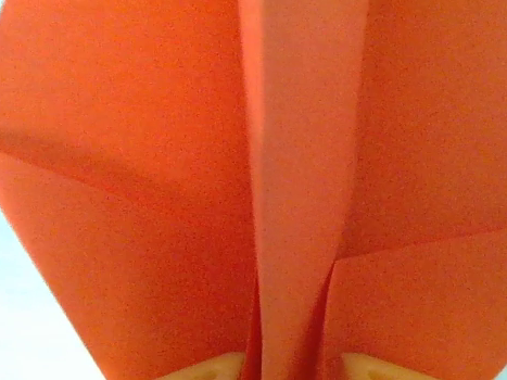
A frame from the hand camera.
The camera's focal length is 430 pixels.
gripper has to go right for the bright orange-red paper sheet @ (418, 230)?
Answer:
yes
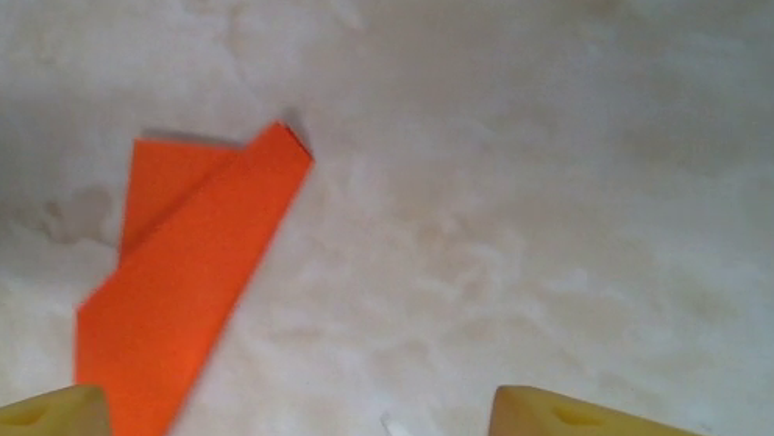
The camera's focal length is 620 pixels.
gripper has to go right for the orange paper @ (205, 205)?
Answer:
no
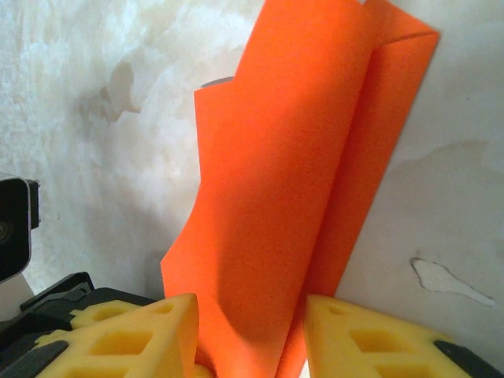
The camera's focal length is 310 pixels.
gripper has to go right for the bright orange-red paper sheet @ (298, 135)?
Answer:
yes
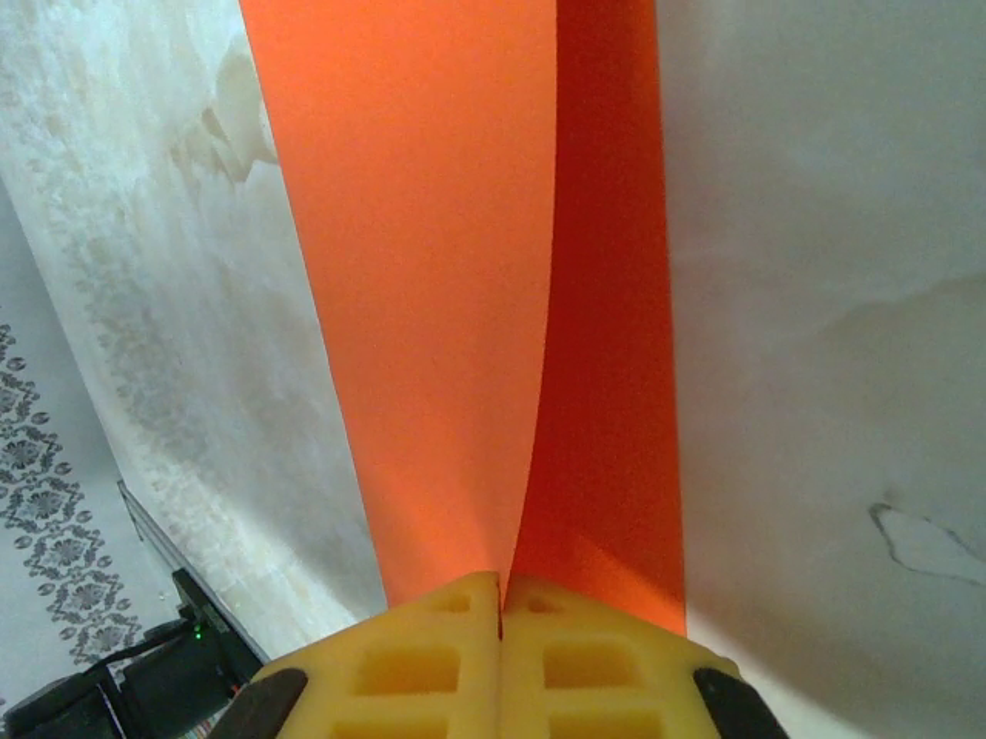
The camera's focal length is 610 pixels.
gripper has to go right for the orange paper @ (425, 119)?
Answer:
no
